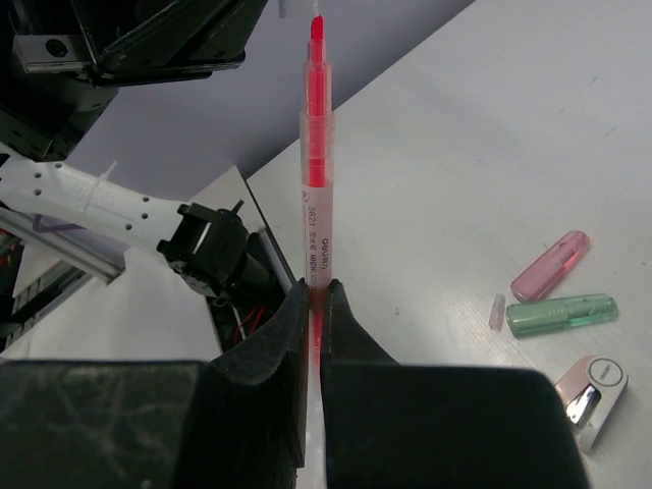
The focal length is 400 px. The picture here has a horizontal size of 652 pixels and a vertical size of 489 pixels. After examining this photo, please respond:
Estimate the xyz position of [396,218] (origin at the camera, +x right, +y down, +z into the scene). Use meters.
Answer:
(0.076, -0.028, 0.495)

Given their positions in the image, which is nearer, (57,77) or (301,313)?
(301,313)

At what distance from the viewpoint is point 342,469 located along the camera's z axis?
2.9cm

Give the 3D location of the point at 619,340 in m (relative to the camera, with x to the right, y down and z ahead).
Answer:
(0.227, 0.079, 0.315)

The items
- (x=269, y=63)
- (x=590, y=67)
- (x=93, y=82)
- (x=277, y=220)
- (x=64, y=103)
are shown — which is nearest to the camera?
(x=93, y=82)

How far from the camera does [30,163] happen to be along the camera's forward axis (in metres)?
0.41

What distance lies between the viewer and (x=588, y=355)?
0.32 metres

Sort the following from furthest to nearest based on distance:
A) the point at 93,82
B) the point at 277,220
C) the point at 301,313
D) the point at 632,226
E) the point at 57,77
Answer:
the point at 277,220
the point at 632,226
the point at 57,77
the point at 93,82
the point at 301,313

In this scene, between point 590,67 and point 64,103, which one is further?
point 590,67

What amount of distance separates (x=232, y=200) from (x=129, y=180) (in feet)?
0.59

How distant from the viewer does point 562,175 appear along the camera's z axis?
0.42 m

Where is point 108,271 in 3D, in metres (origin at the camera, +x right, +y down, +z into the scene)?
(-0.407, 0.054, 0.712)

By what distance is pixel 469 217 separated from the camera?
445 millimetres

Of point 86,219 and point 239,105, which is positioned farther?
point 239,105

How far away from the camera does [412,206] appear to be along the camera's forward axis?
49.3 cm

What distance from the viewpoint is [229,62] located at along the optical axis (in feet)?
0.52

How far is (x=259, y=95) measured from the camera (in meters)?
0.67

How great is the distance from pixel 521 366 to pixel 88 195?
455 millimetres

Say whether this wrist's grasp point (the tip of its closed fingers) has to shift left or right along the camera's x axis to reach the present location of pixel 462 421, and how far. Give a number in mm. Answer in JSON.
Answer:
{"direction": "right", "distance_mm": 16}

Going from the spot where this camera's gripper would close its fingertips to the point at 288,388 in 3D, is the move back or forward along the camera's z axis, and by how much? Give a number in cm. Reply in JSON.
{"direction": "back", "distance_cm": 8.8}

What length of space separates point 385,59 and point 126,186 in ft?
1.67

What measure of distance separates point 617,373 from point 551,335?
0.06 m

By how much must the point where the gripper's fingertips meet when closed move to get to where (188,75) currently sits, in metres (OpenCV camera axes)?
(-0.053, -0.085, 0.010)

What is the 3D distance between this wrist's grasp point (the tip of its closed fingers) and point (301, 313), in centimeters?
4.0

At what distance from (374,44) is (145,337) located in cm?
61.4

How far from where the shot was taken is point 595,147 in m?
0.42

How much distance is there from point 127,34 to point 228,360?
10.3cm
